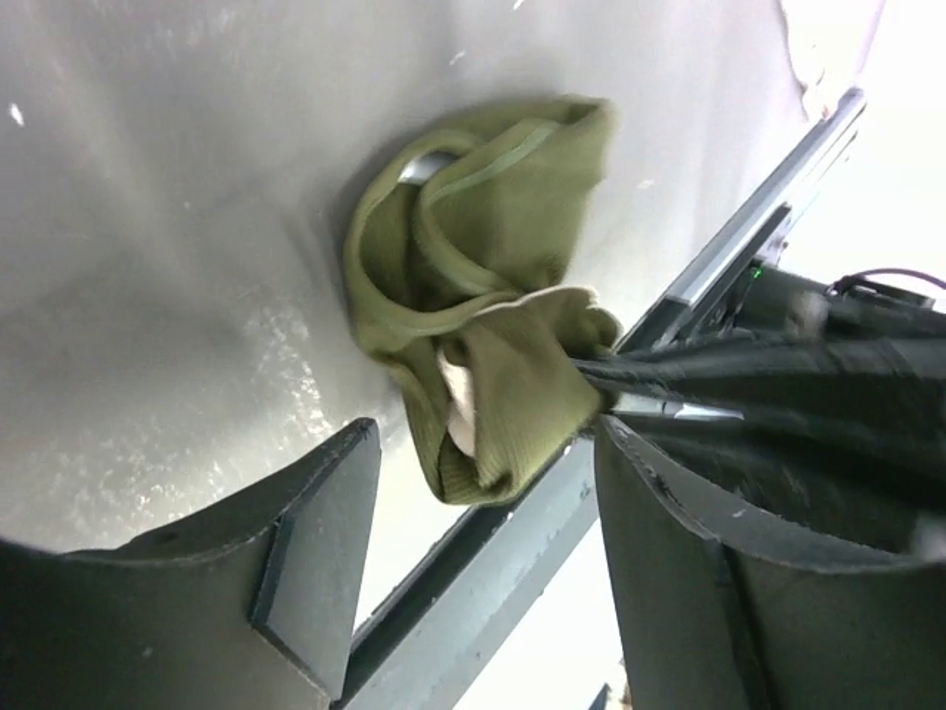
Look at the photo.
Question for the scene: gripper goes 3 centimeters ahead in its facing direction — is the ribbed green cloth at (467, 243) still beyond it? Yes or no?
Answer:
Yes.
teleop check: sideways distance from claw to the ribbed green cloth at (467, 243)? Tell me briefly.
Answer:
From here, 0.5 centimeters to the left.
